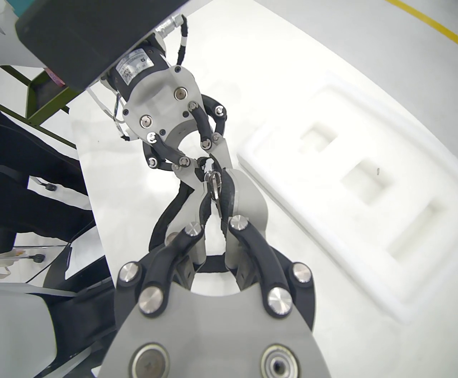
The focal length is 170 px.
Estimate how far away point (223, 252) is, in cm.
27.6
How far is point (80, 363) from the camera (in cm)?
48.7
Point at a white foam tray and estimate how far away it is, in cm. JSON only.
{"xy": [366, 180], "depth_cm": 22.3}
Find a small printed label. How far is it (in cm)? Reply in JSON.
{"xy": [137, 61], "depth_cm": 14.5}
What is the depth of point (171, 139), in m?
0.159
